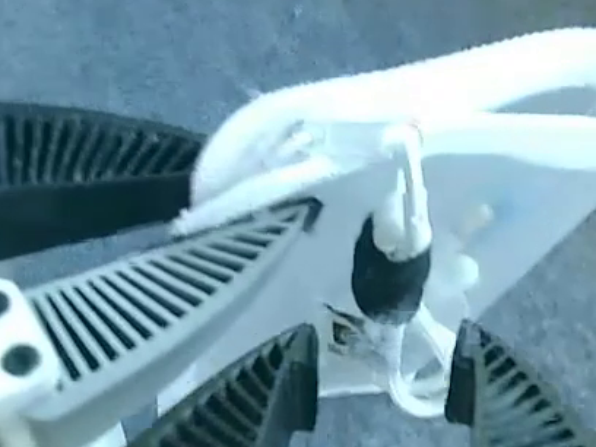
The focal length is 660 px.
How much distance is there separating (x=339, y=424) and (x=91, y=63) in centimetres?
24.9

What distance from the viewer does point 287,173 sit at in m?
0.15

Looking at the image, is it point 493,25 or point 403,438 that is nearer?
point 403,438

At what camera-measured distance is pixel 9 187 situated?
144 mm

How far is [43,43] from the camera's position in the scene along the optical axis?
0.40 meters

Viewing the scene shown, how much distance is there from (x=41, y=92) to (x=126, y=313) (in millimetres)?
300

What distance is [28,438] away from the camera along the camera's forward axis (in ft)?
0.38

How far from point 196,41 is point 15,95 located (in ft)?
0.34

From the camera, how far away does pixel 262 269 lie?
14.2 centimetres

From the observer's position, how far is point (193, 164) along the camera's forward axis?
16.0 centimetres

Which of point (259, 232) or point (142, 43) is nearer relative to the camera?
point (259, 232)

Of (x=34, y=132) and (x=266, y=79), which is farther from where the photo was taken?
(x=266, y=79)

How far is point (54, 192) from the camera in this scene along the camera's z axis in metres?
0.15

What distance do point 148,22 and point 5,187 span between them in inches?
11.48

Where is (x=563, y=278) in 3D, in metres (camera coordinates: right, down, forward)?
(0.146, 0.030, 0.351)

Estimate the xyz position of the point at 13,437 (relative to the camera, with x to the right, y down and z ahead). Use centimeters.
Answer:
(-4.6, 3.5, 11.4)

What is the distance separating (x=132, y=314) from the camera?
0.419ft

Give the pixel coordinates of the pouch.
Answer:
(541, 143)
